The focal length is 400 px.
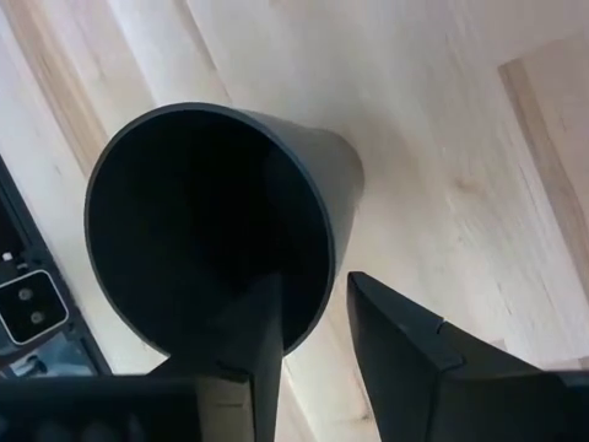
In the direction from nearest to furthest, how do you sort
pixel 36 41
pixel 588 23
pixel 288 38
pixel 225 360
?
pixel 225 360, pixel 588 23, pixel 288 38, pixel 36 41

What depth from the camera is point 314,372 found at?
272 mm

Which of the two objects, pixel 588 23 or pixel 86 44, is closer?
pixel 588 23

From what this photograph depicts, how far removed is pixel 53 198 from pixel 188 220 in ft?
0.611

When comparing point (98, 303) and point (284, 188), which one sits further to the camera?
point (98, 303)

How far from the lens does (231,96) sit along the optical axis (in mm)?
239

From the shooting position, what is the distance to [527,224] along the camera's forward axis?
0.210 meters

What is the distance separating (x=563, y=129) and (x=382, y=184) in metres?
0.091

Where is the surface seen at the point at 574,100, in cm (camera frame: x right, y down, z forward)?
(13.3, -5.7, 19.0)

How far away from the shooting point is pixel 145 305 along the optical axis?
0.130m

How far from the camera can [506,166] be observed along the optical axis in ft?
0.675

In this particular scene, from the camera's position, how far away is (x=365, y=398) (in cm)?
26.4

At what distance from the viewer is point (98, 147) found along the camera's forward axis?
0.273m

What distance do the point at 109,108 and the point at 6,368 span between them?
7.66 inches

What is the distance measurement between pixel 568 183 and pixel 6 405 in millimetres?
234

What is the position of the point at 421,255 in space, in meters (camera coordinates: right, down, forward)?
(0.073, 0.020, 0.232)

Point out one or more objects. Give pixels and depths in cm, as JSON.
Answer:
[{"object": "cup", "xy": [209, 221], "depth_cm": 18.5}]

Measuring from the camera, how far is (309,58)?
0.725 ft
